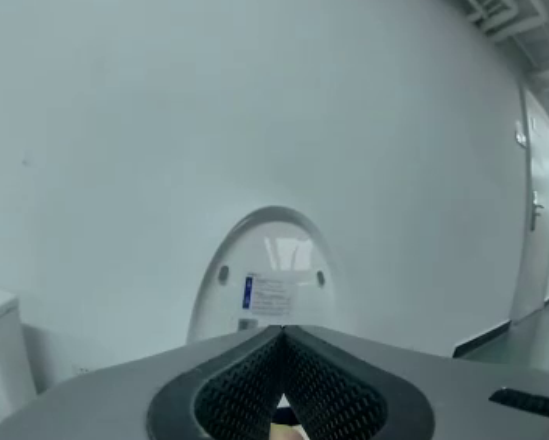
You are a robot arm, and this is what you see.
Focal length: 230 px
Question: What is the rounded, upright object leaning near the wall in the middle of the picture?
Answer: It is a raised white toilet lid or seat.

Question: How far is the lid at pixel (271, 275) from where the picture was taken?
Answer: 58.9 cm

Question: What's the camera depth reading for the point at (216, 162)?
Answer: 59.8 cm

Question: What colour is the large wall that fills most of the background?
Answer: White or pale grey

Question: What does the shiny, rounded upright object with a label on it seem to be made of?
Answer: Glossy plastic

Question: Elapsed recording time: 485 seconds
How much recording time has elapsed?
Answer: 485 seconds

